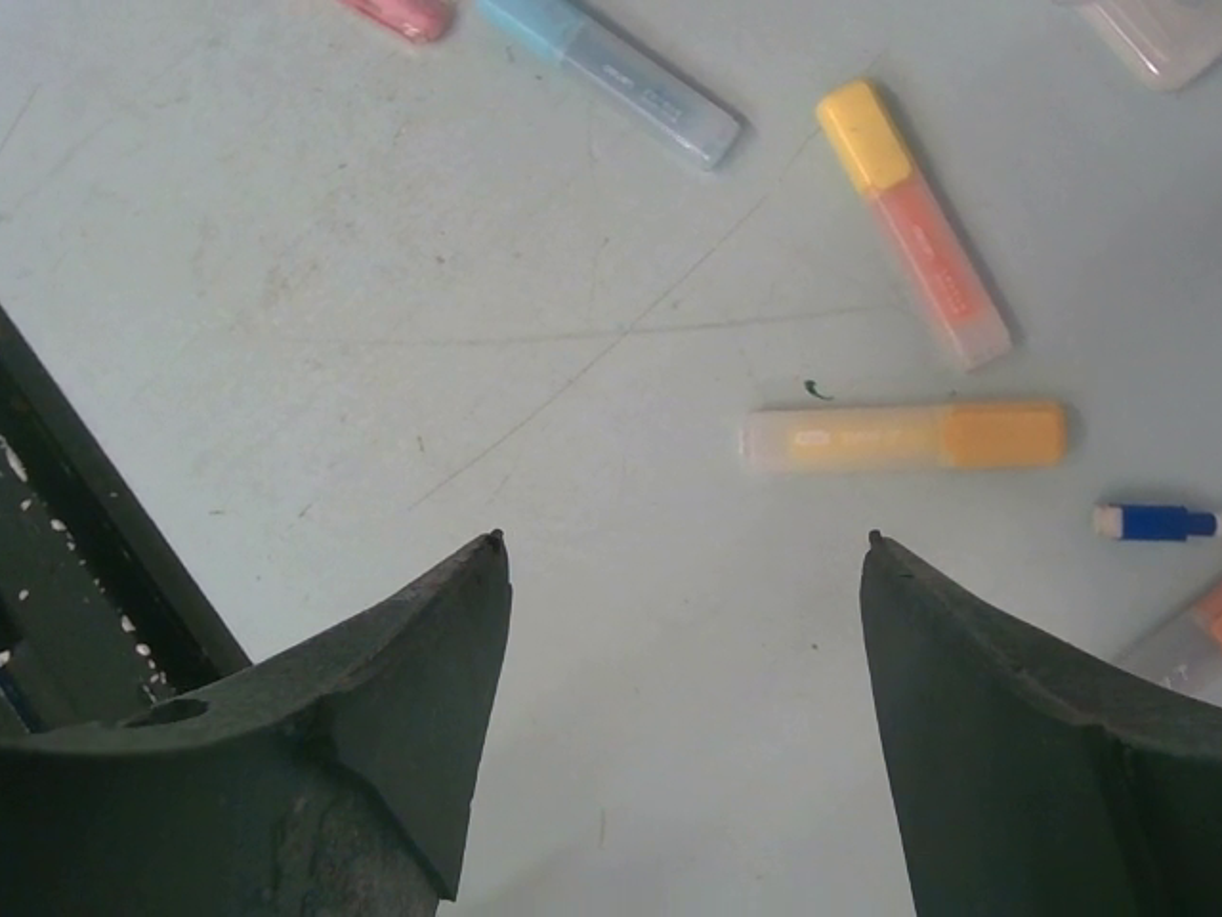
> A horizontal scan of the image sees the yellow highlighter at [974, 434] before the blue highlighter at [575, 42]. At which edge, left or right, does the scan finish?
Left
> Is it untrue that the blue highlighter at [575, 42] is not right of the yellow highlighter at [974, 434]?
No
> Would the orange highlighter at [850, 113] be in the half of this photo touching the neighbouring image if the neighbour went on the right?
Yes
